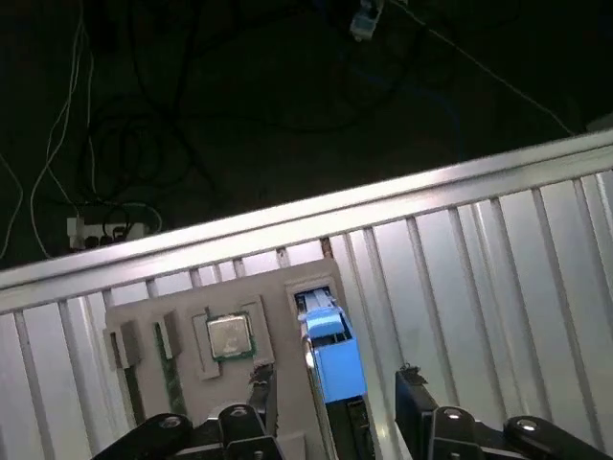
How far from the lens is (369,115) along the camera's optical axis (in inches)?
45.58

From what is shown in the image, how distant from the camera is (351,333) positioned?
0.589ft

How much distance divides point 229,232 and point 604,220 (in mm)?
339

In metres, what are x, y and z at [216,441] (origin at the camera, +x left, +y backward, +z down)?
(0.023, -0.099, 0.054)

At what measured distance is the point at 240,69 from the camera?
115.1 cm

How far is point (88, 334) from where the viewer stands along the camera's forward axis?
326mm

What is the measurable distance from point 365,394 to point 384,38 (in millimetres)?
1203

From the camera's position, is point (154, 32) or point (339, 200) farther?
point (154, 32)

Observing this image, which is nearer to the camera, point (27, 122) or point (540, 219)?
point (540, 219)

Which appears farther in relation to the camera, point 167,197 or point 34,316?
point 167,197

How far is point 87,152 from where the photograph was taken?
46.16 inches

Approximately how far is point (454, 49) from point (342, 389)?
4.144 ft

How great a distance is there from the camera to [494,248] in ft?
1.11

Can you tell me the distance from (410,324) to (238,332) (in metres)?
0.15

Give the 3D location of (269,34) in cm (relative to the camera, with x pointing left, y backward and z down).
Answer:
(11.2, -114.5, -60.7)

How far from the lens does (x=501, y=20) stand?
1.18 meters

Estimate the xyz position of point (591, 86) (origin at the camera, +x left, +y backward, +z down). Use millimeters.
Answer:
(-900, -1183, -467)

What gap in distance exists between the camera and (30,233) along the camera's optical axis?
1.18 meters

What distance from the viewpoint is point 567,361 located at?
0.34m

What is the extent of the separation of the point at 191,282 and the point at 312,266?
0.350ft

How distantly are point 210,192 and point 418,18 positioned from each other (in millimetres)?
834
